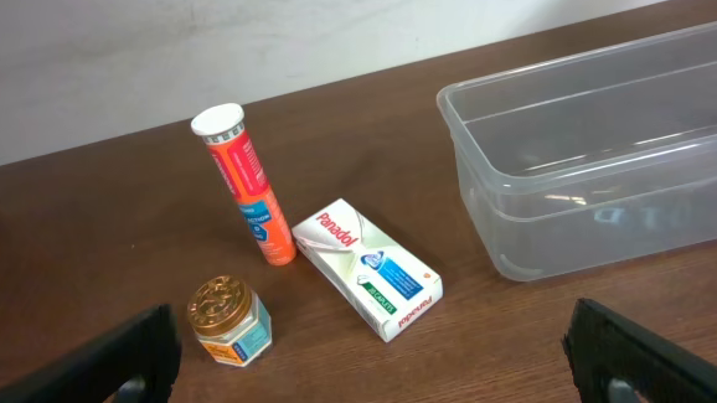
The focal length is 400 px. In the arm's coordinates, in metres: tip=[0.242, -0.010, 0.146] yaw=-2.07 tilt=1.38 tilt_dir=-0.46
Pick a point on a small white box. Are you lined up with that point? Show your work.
Small white box: pixel (388, 284)
Spot straight below the gripper: below the picture
Error right in the picture ≈ -0.016 m
Error up in the picture ≈ 0.117 m
Picture right, in the arm's axes = (cos(yaw), sin(yaw)) = (cos(-2.07), sin(-2.07)) = (-0.479, -0.878)
Picture up, in the arm's axes = (-sin(yaw), cos(yaw)) = (0.878, -0.479)
Move = error right * picture right + error up * picture up = -0.016 * (-0.479, -0.878) + 0.117 * (0.878, -0.479) = (0.110, -0.042) m
Target = tip + move = (0.242, -0.010) + (0.110, -0.042) = (0.352, -0.052) m
Length of the move = sqrt(0.110^2 + (-0.042)^2) = 0.118 m
Lined up (within 0.02 m)? 0.118 >= 0.02, so no
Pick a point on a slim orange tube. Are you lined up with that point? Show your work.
Slim orange tube: pixel (217, 124)
Spot straight below the gripper: below the picture
Error right in the picture ≈ -0.107 m
Error up in the picture ≈ 0.169 m
Picture right, in the arm's axes = (cos(yaw), sin(yaw)) = (cos(-2.07), sin(-2.07)) = (-0.479, -0.878)
Picture up, in the arm's axes = (-sin(yaw), cos(yaw)) = (0.878, -0.479)
Move = error right * picture right + error up * picture up = -0.107 * (-0.479, -0.878) + 0.169 * (0.878, -0.479) = (0.200, 0.013) m
Target = tip + move = (0.242, -0.010) + (0.200, 0.013) = (0.442, 0.003) m
Length of the move = sqrt(0.200^2 + 0.013^2) = 0.200 m
Lined up (within 0.02 m)? 0.200 >= 0.02, so no
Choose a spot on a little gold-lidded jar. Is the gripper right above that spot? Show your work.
Little gold-lidded jar: pixel (228, 315)
Spot straight below the gripper: below the picture
Error right in the picture ≈ -0.111 m
Error up in the picture ≈ 0.089 m
Picture right, in the arm's axes = (cos(yaw), sin(yaw)) = (cos(-2.07), sin(-2.07)) = (-0.479, -0.878)
Picture up, in the arm's axes = (-sin(yaw), cos(yaw)) = (0.878, -0.479)
Move = error right * picture right + error up * picture up = -0.111 * (-0.479, -0.878) + 0.089 * (0.878, -0.479) = (0.131, 0.055) m
Target = tip + move = (0.242, -0.010) + (0.131, 0.055) = (0.373, 0.045) m
Length of the move = sqrt(0.131^2 + 0.055^2) = 0.142 m
Lined up (within 0.02 m)? 0.142 >= 0.02, so no
